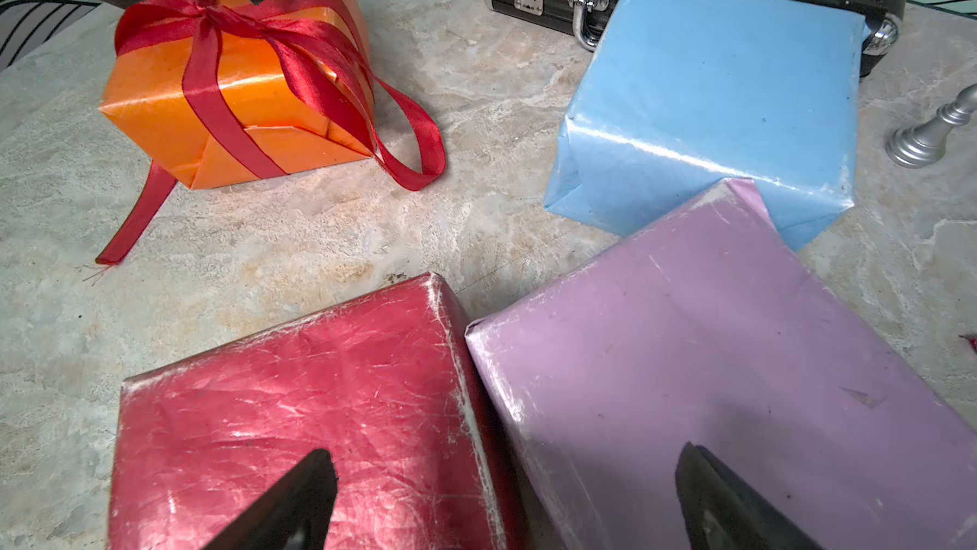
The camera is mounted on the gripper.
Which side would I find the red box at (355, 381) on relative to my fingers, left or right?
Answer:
left
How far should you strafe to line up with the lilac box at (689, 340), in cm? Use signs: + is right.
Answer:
7.2
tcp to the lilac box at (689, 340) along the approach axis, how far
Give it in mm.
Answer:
50
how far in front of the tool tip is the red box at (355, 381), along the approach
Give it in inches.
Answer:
1.7
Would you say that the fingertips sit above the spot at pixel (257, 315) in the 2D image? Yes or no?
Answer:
no
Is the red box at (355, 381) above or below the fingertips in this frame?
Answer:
above
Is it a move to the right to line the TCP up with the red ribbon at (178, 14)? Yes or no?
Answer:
no
